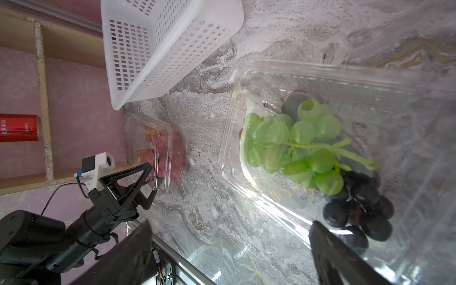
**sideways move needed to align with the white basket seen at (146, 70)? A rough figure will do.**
5 in to the left

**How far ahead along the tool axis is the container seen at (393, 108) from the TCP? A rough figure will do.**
About 3 in

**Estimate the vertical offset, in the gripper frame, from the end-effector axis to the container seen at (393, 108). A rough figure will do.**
2 in up

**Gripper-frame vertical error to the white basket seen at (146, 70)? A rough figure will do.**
3 in up

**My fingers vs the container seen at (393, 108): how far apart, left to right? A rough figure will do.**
6 in to the right

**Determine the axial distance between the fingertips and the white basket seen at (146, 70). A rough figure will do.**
About 7 in

